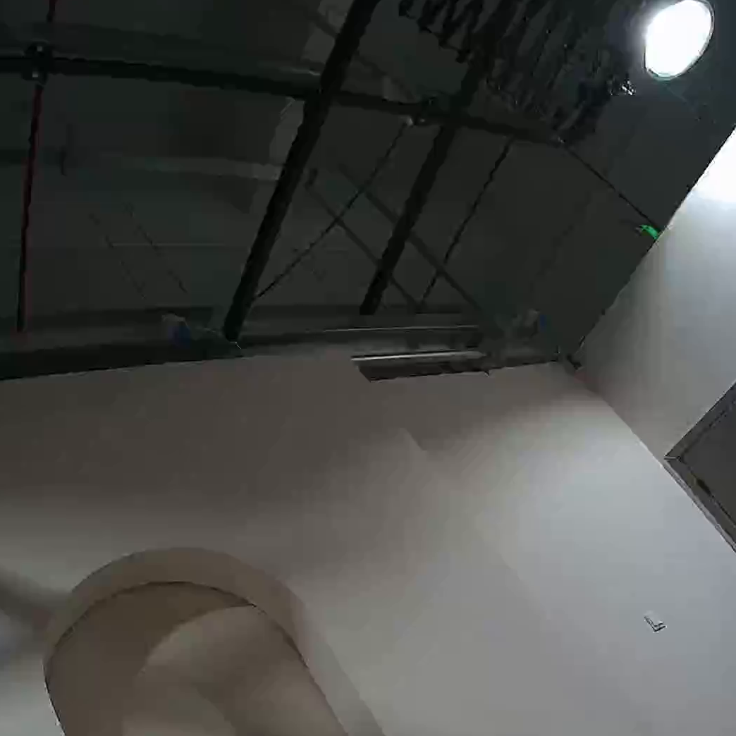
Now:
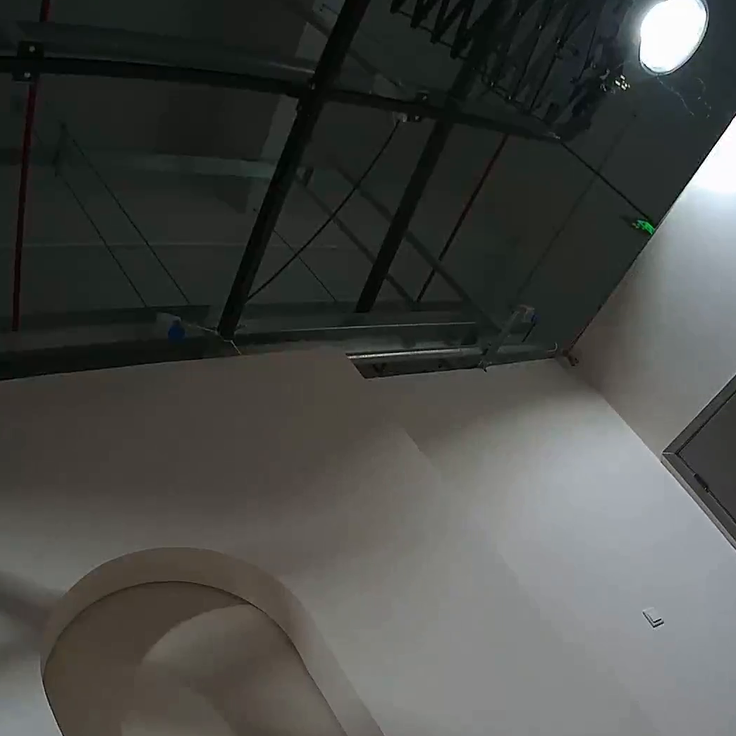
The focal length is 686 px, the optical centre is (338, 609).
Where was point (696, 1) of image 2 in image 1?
[702, 6]
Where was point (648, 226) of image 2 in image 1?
[653, 231]
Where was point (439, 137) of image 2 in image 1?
[444, 141]
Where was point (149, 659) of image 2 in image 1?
[152, 660]
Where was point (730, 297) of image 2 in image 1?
[733, 303]
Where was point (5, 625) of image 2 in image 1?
[8, 625]
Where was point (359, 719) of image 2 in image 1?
[361, 721]
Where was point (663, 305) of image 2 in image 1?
[667, 310]
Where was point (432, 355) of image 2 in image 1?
[436, 359]
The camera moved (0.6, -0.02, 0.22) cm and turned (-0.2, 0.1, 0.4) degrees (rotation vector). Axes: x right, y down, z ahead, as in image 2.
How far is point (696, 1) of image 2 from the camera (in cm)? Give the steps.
Match in image 1: (702, 6)
Lens distortion: too large to triangulate
Depth by eye ≈ 244.5 cm
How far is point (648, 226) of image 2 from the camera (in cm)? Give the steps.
Match in image 1: (653, 231)
Lens distortion: too large to triangulate
Depth by eye ≈ 439.0 cm
